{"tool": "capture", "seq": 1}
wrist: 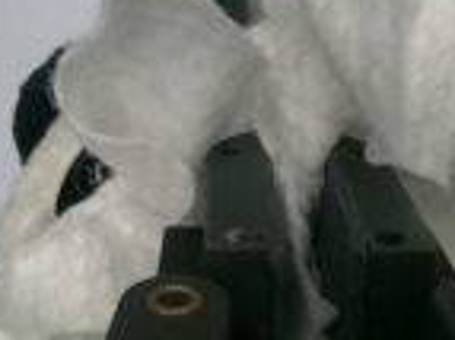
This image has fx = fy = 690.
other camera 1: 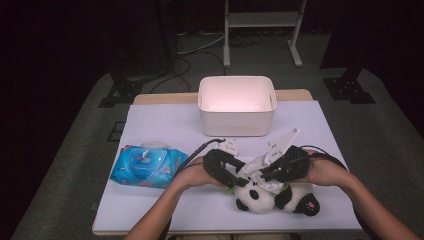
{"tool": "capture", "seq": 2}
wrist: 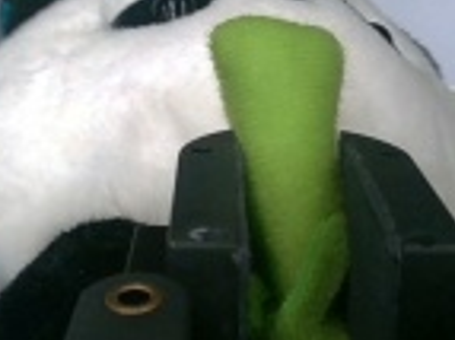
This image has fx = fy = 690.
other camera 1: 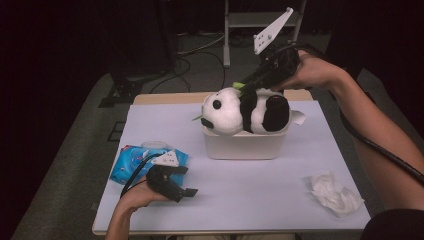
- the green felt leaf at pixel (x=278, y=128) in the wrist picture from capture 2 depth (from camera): 10.3 centimeters
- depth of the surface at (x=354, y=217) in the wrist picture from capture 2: 9.3 centimeters
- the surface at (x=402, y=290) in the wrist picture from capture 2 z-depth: 7.4 centimeters
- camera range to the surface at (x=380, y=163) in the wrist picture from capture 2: 9.4 centimeters
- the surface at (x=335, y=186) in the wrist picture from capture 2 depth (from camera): 10.4 centimeters
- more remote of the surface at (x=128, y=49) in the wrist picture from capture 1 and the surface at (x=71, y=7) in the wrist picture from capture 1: the surface at (x=71, y=7) in the wrist picture from capture 1
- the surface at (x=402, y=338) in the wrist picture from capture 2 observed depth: 7.6 centimeters
